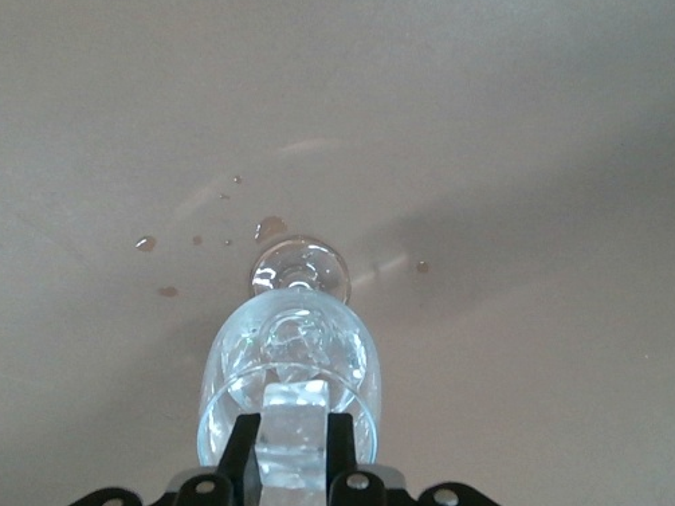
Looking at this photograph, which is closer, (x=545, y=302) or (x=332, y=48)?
(x=332, y=48)

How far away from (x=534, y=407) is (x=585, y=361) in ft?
0.170

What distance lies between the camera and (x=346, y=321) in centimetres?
19.6

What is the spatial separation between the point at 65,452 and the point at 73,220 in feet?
0.605

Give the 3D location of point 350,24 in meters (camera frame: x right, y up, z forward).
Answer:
(0.009, 0.147, 0.334)

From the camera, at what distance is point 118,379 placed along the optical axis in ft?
1.259

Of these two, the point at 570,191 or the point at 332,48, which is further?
the point at 570,191

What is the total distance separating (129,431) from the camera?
1.292ft

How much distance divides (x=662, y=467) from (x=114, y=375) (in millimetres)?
436

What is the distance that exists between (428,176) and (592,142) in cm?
11.4

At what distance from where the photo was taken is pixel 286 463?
0.147 meters

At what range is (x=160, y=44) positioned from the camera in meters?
0.333

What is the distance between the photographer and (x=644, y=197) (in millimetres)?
367

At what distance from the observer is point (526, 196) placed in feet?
1.194

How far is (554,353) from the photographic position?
0.391 metres

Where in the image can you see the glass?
(291, 385)

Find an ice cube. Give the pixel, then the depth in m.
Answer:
(295, 412), 0.157 m

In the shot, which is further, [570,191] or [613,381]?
[613,381]

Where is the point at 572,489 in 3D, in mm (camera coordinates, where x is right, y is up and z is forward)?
(189, -191, 419)
